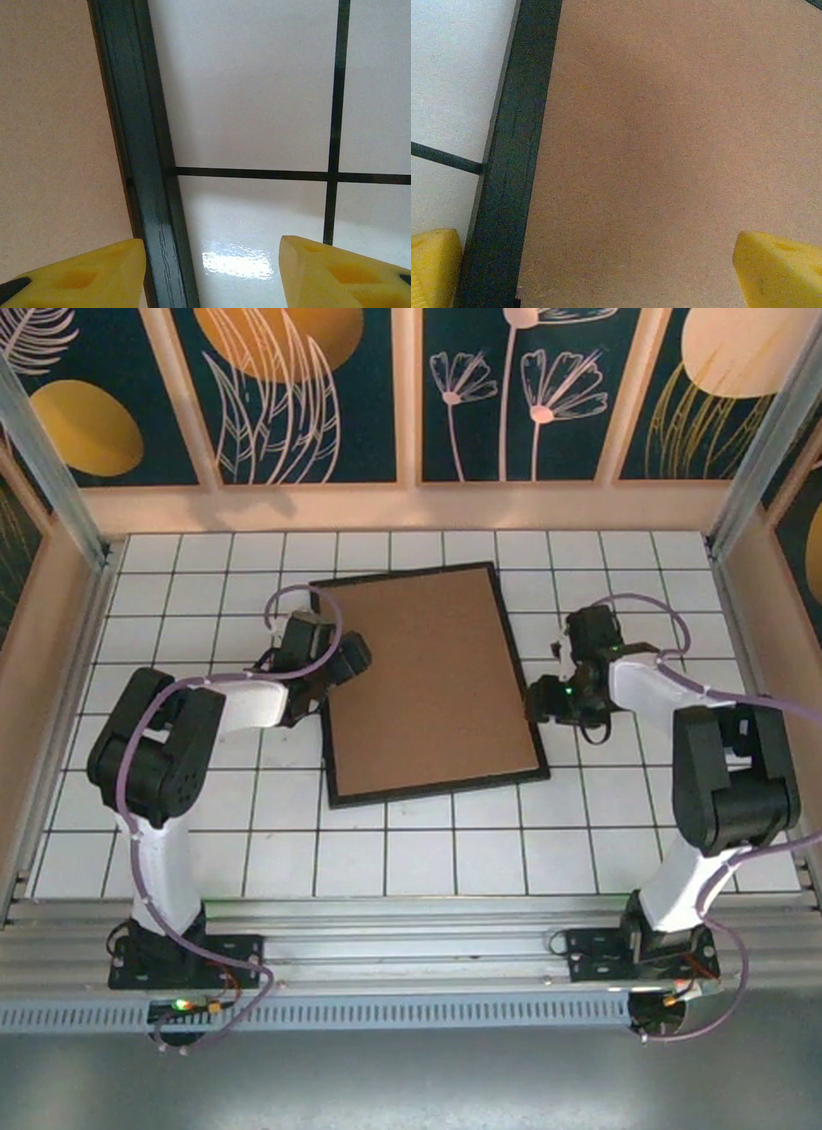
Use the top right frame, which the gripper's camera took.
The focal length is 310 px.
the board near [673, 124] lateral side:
right
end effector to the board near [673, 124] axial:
7.1 centimeters
